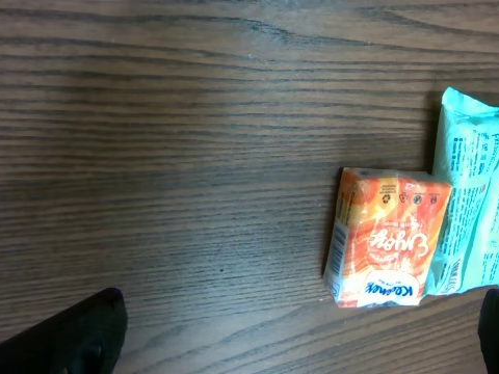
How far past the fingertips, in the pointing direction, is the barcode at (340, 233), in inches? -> I'd say 3.1 inches.
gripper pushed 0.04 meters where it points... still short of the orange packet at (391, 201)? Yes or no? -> Yes
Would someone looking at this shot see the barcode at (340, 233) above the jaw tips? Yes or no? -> Yes.
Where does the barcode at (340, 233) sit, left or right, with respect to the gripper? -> Right!
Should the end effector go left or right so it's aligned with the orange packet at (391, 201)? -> Should be right.
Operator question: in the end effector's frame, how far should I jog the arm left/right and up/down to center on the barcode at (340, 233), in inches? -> It's 0.9 inches to the right and 1.1 inches down in the gripper's frame.
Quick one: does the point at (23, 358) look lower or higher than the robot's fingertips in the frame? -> In the frame, the point at (23, 358) appears lower than the robot's fingertips.
